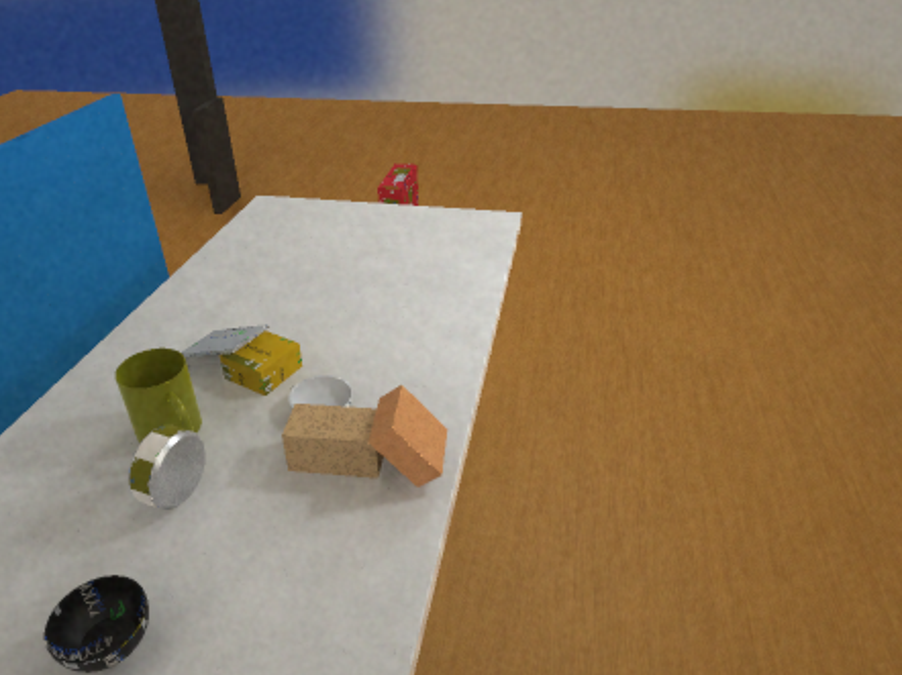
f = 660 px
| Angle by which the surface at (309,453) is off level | 90 deg |
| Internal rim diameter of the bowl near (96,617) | 81 millimeters |
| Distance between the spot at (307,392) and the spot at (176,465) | 209 millimeters |
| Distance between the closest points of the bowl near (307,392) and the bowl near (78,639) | 270 millimeters |
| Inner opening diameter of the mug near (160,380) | 77 millimeters |
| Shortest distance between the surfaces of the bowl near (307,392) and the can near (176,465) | 119 millimeters |
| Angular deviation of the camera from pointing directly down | 56 deg |
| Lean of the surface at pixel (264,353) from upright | 89 deg |
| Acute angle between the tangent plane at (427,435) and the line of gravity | 39 deg |
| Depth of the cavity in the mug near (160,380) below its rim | 87 millimeters |
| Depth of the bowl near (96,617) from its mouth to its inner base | 35 millimeters |
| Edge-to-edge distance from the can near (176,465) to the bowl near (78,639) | 88 millimeters |
